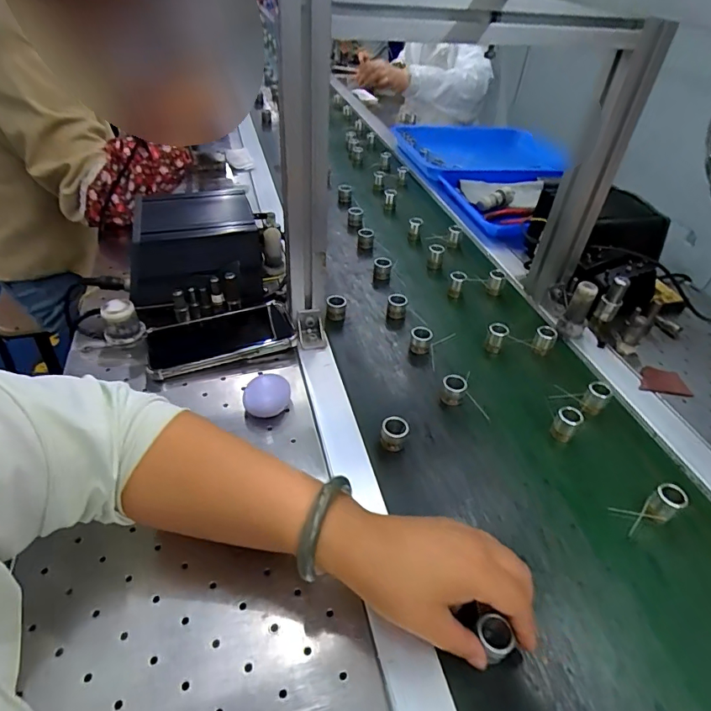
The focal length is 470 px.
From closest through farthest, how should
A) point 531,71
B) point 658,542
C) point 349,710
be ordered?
point 349,710 < point 658,542 < point 531,71

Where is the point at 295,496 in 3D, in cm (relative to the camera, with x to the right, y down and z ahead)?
(-4.2, 9.9, 33.2)

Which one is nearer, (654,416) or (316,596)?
(316,596)

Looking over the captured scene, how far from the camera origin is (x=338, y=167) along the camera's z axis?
932 mm

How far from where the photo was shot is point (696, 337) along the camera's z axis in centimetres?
62.0

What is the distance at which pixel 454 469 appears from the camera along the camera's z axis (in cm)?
44.8

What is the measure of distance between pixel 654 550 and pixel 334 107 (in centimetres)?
105.5

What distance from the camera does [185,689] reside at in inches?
11.83

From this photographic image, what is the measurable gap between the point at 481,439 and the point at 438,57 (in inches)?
41.34

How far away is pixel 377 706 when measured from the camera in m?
0.298

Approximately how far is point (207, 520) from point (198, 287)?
310mm

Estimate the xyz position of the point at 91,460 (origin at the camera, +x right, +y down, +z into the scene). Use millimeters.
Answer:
(-166, 66, 296)

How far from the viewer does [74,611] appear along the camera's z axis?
33.2cm

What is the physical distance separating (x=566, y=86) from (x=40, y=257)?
130.1 cm

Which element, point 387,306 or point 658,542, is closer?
point 658,542

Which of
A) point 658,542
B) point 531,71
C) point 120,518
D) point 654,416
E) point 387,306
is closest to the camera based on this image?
point 120,518

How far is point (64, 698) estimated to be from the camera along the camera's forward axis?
294 mm

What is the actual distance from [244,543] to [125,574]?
0.098 metres

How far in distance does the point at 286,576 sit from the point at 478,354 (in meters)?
0.355

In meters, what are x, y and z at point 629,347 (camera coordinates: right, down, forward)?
(0.334, -0.010, 0.574)

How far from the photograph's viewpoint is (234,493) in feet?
1.080

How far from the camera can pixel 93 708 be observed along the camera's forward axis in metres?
0.291

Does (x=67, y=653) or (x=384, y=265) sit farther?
(x=384, y=265)
